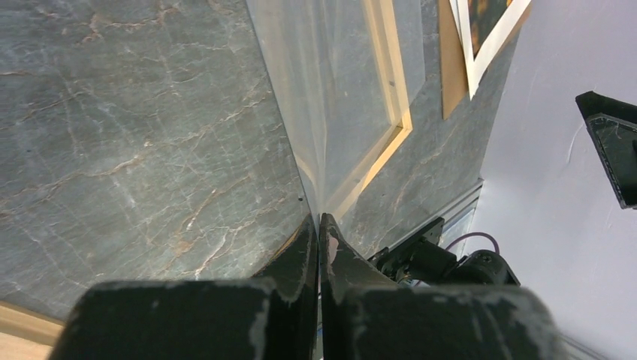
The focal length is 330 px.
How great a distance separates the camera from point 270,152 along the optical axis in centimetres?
24.9

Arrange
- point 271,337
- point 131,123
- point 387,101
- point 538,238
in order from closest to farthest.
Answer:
1. point 271,337
2. point 131,123
3. point 387,101
4. point 538,238

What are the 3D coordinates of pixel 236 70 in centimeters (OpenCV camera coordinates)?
(-5.5, -7.0, 20.5)

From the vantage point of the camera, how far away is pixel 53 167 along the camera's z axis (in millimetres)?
153

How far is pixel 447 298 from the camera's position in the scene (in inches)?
1.29

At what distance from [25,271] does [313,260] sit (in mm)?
161

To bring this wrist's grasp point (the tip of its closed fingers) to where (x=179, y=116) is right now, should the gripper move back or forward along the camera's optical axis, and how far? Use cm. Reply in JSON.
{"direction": "forward", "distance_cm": 3.9}

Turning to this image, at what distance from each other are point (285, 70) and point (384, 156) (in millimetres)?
157

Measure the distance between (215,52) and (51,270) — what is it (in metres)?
0.15

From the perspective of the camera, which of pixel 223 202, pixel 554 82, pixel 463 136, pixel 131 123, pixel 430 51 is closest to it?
pixel 131 123

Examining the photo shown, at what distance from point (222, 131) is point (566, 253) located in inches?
28.77

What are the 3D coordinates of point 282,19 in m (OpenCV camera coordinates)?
(-0.028, -0.109, 0.217)

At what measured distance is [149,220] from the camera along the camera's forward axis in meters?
0.20

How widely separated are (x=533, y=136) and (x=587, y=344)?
45.0cm

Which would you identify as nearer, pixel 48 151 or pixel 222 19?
pixel 48 151

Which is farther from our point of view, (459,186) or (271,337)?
(459,186)

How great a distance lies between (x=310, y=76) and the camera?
9.76 inches

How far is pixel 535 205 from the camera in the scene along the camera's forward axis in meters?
0.67

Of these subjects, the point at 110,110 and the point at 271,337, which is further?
the point at 110,110

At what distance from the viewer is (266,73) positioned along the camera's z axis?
0.726ft

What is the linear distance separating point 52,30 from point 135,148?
6.2cm

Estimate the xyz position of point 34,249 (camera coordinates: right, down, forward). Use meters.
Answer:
(-0.143, 0.034, 0.160)

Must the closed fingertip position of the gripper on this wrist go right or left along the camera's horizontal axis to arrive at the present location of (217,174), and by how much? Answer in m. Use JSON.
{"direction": "left", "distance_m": 0.070}

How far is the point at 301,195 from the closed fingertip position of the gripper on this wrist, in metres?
0.14

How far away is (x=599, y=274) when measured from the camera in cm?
62.1

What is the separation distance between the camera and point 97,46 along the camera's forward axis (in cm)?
14.9

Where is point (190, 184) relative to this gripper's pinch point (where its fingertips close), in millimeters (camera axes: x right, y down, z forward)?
(-84, -16, 60)
